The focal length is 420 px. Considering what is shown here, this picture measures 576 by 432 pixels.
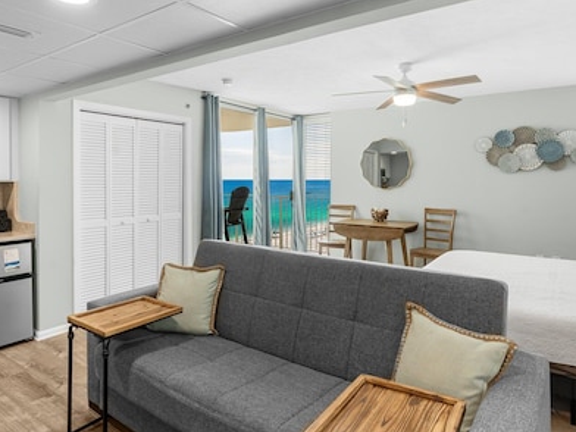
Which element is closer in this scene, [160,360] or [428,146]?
[160,360]

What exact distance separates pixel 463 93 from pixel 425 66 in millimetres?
1464

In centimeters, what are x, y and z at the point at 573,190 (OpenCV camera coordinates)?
(322, -30, 473)

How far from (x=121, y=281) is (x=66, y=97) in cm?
190

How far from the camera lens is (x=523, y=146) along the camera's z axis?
4916 millimetres

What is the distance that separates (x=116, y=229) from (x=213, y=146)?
1.43 metres

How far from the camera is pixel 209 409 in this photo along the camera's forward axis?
1.85m

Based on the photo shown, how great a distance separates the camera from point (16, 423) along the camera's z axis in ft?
8.48

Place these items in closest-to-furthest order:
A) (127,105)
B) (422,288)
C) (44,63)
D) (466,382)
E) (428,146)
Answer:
(466,382)
(422,288)
(44,63)
(127,105)
(428,146)

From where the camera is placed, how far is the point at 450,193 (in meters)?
5.51

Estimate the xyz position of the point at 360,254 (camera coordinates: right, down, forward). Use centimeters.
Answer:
(107, 55, 627)

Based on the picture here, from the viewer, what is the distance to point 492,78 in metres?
4.26

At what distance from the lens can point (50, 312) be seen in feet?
12.9

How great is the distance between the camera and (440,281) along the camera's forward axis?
1.95 metres

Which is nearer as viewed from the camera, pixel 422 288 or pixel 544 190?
pixel 422 288

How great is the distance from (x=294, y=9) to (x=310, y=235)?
5466 mm

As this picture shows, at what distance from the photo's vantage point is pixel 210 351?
233 cm

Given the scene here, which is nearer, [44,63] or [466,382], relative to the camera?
[466,382]

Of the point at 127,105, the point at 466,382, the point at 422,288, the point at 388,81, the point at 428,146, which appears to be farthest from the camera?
the point at 428,146

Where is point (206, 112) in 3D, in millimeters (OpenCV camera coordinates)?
(-963, -1237, 4892)

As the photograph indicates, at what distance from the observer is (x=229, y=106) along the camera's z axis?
5.41 metres

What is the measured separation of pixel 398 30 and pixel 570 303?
2.10 metres

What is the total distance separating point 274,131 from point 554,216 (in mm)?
4124
